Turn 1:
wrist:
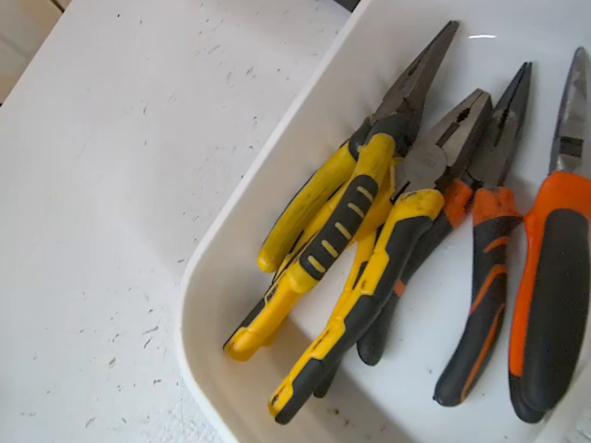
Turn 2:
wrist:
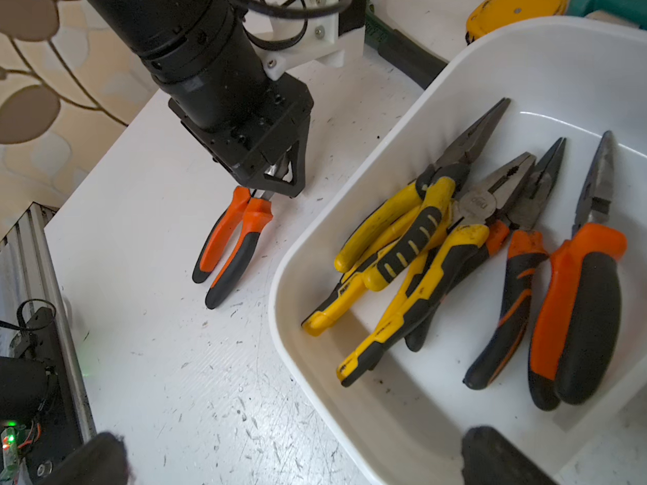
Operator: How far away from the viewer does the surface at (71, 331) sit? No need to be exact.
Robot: Around 38 cm
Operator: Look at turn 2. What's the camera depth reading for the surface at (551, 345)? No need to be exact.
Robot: Around 19 cm
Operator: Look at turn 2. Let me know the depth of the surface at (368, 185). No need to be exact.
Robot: Around 24 cm
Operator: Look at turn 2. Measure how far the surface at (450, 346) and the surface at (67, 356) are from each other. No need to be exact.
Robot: Around 40 cm
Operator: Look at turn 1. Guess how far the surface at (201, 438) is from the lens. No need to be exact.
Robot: Around 29 cm
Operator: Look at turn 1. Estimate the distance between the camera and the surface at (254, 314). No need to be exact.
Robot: Around 26 cm
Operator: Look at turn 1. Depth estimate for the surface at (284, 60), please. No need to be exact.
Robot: Around 35 cm
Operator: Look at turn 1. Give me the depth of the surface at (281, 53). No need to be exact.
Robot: Around 35 cm
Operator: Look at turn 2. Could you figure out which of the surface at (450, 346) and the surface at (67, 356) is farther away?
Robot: The surface at (67, 356)
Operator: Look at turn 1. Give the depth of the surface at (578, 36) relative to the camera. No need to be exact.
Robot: Around 25 cm
